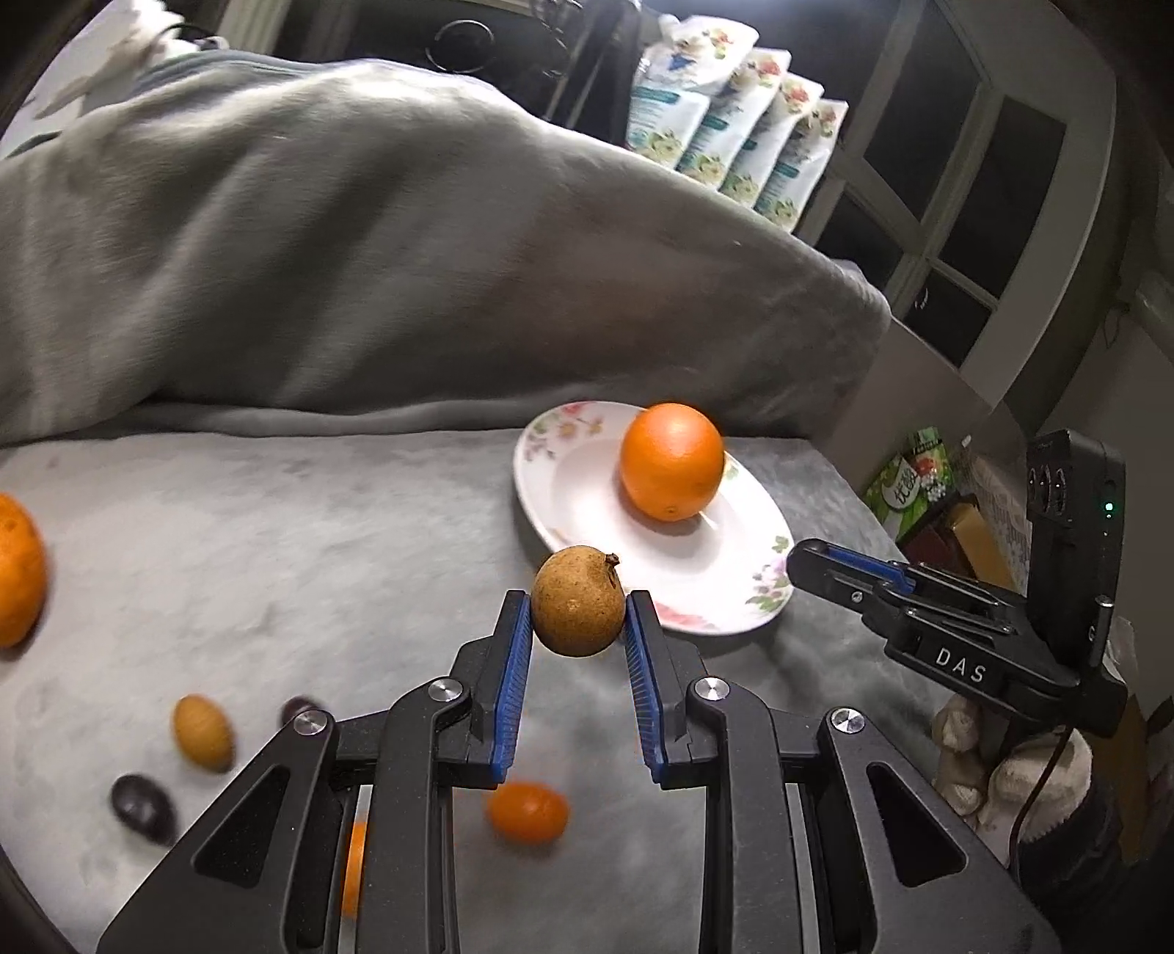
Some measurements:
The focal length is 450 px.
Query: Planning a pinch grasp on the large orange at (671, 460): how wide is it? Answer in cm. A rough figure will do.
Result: About 6 cm.
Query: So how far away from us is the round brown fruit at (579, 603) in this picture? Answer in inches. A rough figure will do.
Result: About 4 in.
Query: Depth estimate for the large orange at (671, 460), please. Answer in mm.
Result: About 241 mm.
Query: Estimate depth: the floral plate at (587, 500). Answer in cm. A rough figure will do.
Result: About 26 cm.
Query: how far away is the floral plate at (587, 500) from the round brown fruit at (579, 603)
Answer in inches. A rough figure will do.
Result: About 6 in.
